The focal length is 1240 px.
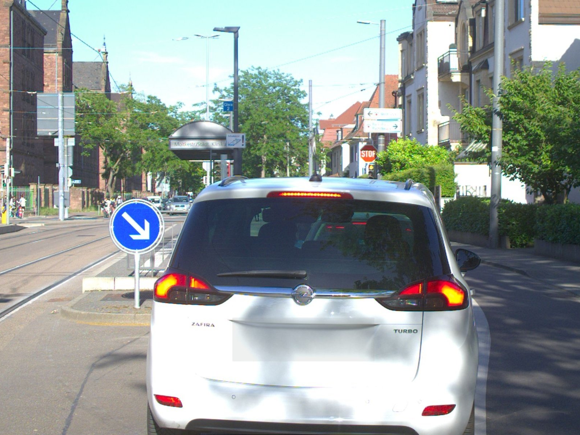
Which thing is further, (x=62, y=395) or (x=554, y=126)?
(x=554, y=126)

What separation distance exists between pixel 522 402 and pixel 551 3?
138 feet

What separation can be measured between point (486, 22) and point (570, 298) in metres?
45.7

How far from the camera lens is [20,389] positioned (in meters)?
9.80

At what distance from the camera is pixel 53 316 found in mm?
15170

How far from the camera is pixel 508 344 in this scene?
13354 mm

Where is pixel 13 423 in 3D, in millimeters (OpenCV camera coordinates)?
(-1860, 1379, 8355)

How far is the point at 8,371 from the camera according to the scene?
425 inches

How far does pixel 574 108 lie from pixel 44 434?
29395 millimetres

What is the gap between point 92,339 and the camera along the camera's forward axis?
13032 mm

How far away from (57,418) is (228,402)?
2647 mm

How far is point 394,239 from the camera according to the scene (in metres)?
6.31

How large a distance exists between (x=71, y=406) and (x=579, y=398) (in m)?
4.04

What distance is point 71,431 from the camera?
8.06 meters

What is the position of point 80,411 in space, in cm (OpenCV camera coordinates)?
(-148, 137, 878)

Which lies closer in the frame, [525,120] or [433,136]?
[525,120]

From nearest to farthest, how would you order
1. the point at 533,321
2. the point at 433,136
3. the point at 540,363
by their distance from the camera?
the point at 540,363 → the point at 533,321 → the point at 433,136

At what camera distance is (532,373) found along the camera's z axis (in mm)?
11184

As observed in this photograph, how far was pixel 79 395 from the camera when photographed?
946 centimetres

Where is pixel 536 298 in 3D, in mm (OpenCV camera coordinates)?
(3833, 1253, 19329)

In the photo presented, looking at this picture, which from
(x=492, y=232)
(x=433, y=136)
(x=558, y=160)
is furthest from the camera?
(x=433, y=136)

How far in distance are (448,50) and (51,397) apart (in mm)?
59252

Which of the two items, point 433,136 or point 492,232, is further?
point 433,136
